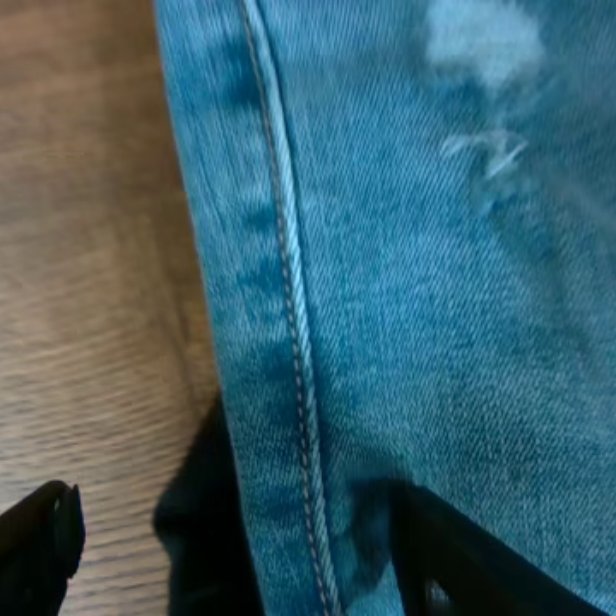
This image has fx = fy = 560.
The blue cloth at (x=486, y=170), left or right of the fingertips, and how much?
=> 4.4 cm to the right
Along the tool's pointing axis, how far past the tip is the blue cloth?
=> 2.7 cm
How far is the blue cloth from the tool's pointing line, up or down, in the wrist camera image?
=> 5.2 cm up
